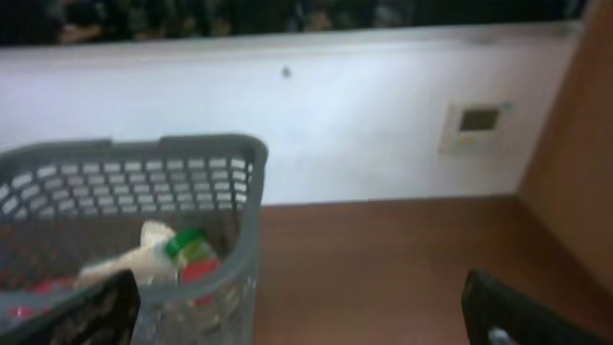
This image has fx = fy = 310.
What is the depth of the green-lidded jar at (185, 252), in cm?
51.1
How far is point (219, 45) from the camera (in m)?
0.594
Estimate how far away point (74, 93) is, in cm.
62.2
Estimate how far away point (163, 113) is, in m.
0.647
